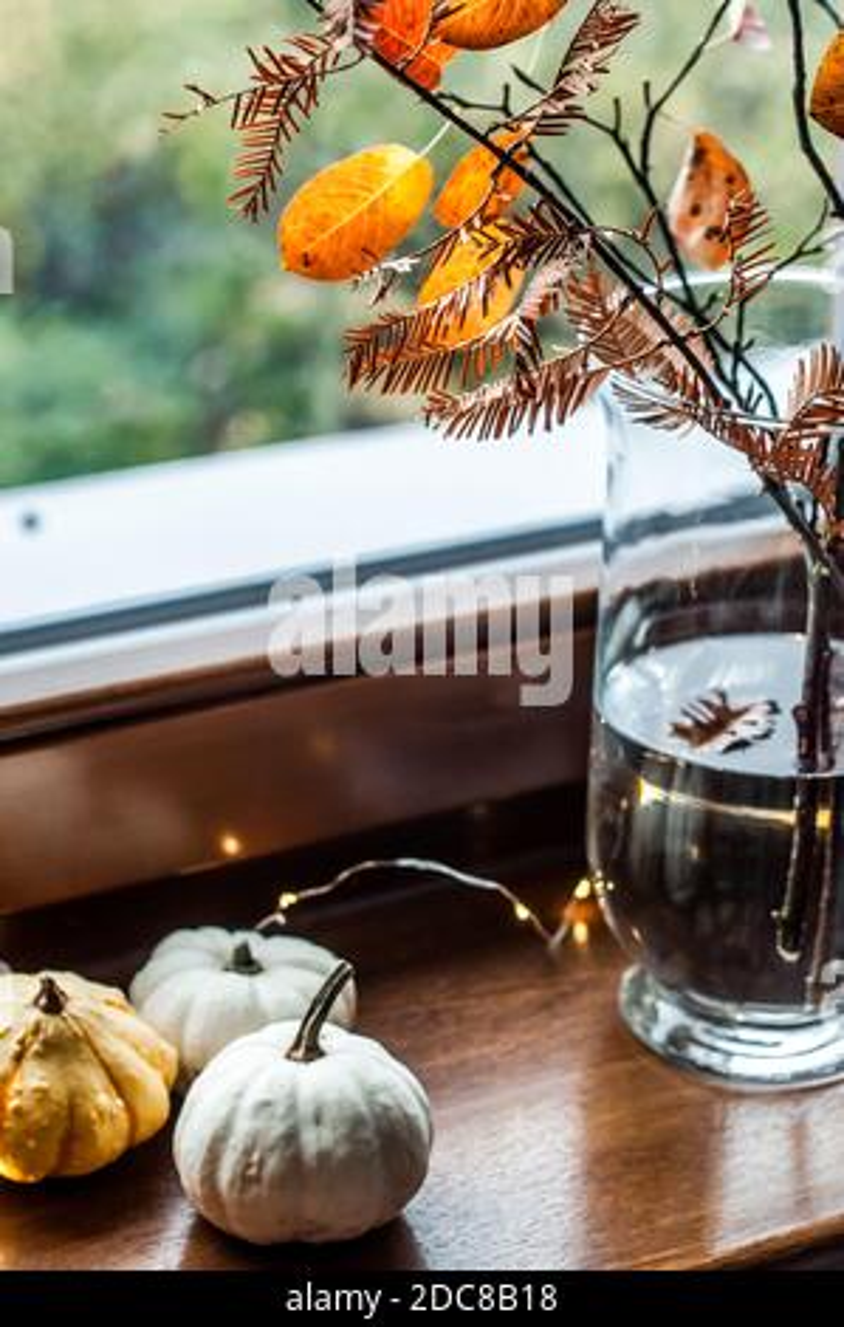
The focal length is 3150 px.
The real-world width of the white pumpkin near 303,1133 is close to 8 cm.
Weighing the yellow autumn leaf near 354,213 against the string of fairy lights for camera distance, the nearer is the yellow autumn leaf.
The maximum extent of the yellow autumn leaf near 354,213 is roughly 5 cm.
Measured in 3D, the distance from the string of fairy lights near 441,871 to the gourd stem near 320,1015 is 19 cm.
